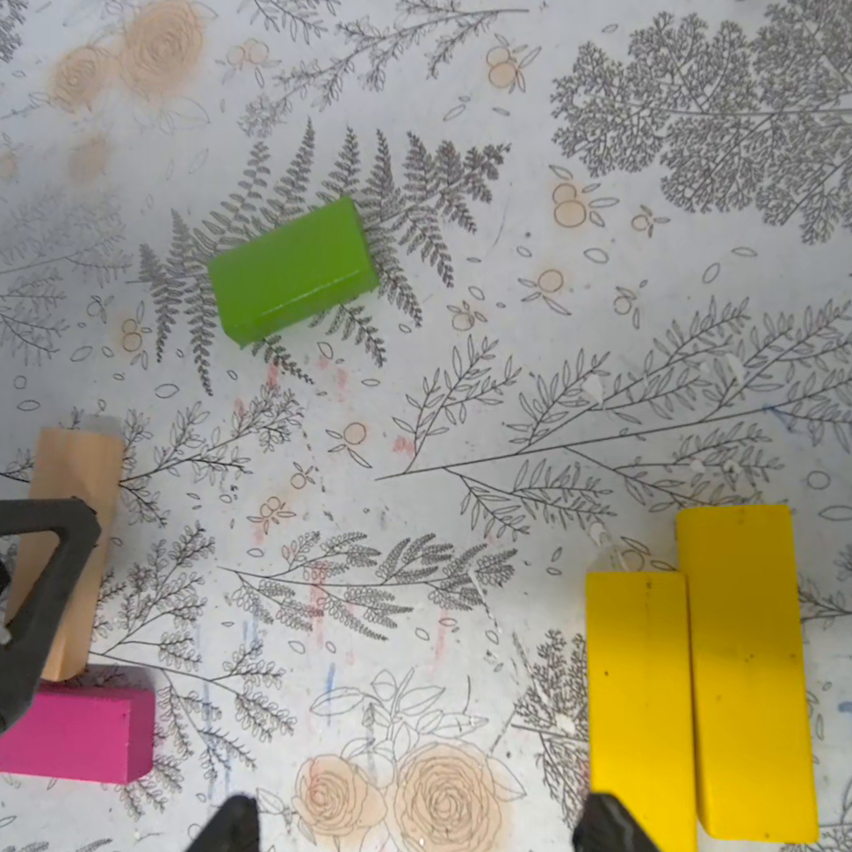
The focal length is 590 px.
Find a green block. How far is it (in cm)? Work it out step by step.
Pixel: (301, 269)
Edges: (218, 307), (365, 240)
Span in the image = √((365 - 218)² + (307 - 240)²) = 162 px
True span ≈ 6.1 cm
Depth = focal length · true span / span in the image = 590 · 6.1 / 162 = 22.2 cm
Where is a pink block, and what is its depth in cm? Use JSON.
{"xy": [85, 730], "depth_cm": 21.7}
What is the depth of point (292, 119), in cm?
24.7
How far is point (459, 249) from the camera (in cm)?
22.4
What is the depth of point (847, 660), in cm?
18.3
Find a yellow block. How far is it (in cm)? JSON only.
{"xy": [735, 540], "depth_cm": 17.9}
